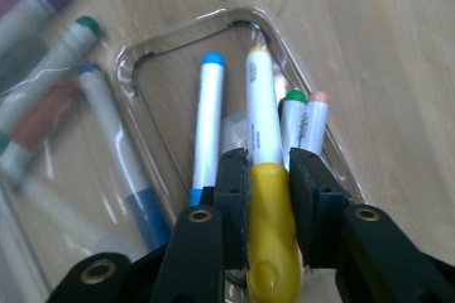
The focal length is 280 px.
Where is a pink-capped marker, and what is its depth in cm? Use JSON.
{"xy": [316, 114], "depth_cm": 18.1}
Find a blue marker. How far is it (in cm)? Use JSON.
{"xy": [212, 68], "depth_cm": 17.9}
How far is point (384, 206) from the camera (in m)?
0.204
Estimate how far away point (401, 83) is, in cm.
22.0
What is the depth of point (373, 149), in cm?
20.8
